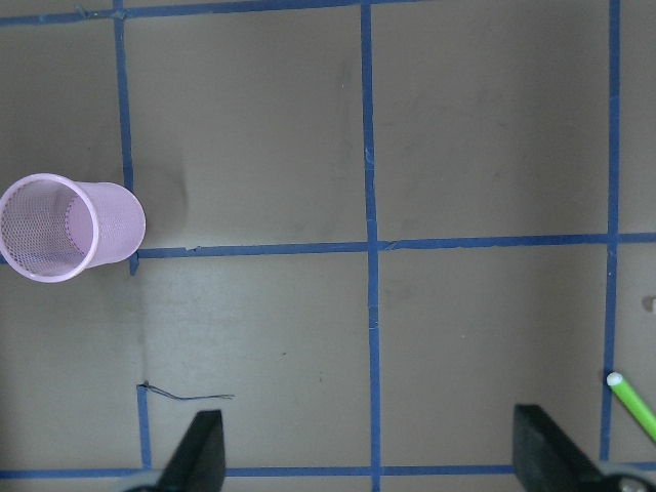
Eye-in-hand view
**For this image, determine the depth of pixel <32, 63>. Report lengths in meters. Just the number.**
0.478

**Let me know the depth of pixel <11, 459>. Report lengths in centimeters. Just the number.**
52.1

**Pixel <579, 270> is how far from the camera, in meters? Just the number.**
0.479

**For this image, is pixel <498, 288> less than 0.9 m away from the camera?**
yes

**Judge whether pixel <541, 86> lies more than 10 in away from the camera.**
yes

